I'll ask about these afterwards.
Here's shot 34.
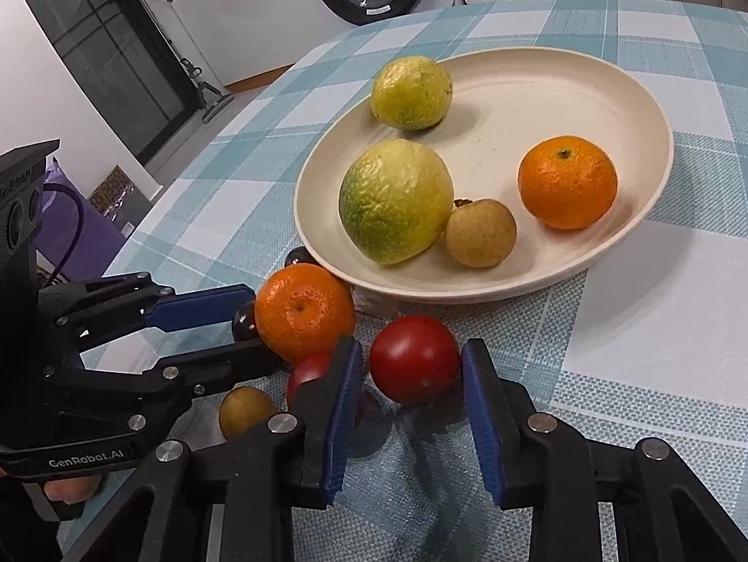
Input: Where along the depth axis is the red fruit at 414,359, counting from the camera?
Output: approx. 4.6 inches
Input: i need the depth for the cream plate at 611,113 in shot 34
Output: approx. 7.3 inches
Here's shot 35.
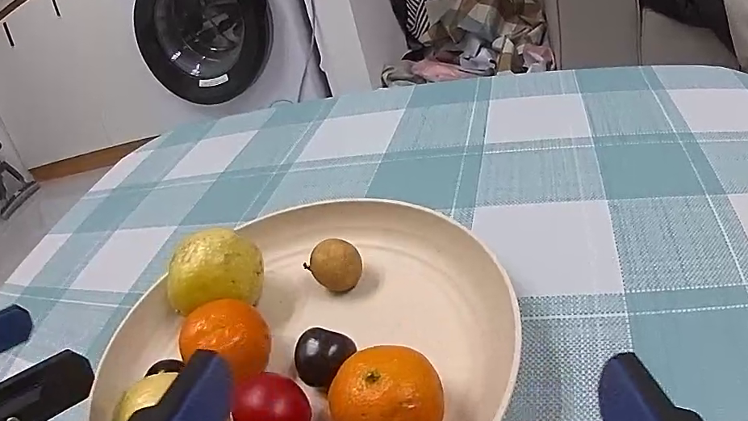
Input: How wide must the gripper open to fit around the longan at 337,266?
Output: approx. 1.1 inches
